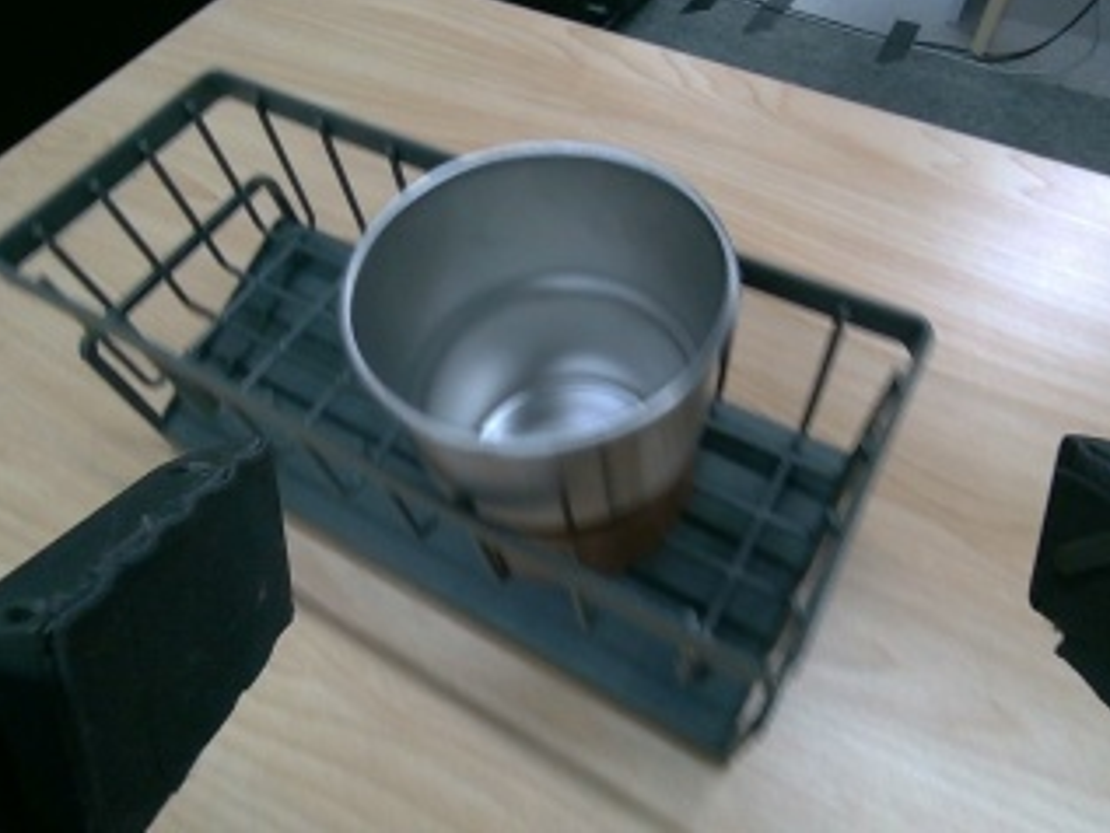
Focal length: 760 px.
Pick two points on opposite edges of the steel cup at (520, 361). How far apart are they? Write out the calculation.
Physical size ~ 8.2 cm
Opposite edges: (475, 498), (591, 150)
Size in pixels = sqrt((591 - 475)**2 + (498 - 150)**2) = 367 px
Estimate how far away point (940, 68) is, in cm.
137.0
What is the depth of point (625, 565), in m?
0.22
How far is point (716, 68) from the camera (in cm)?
39.1
